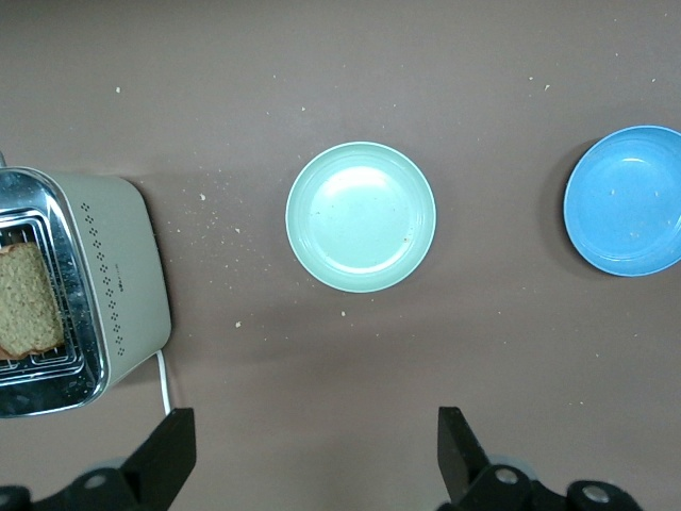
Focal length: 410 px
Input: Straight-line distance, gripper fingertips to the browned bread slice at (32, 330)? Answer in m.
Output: 0.385 m
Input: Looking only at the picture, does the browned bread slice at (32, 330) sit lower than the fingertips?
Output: No
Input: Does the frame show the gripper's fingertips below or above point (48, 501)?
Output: Above
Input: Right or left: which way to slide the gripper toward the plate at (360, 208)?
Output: Right
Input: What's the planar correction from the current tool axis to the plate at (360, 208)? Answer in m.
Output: Right: 0.032 m; up: 0.097 m
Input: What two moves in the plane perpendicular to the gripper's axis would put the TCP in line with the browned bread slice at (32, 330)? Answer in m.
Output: Left: 0.300 m; down: 0.029 m
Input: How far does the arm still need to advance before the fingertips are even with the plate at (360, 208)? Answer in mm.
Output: 404 mm
